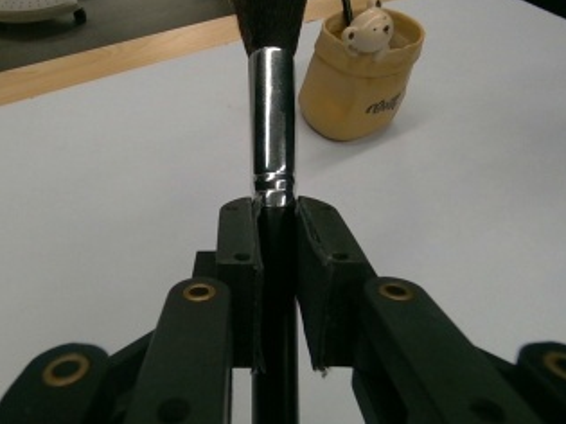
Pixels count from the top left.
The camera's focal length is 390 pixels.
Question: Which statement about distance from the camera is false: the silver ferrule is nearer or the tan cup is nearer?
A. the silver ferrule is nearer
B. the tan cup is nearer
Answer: B

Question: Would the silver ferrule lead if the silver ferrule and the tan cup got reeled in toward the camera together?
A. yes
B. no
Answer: A

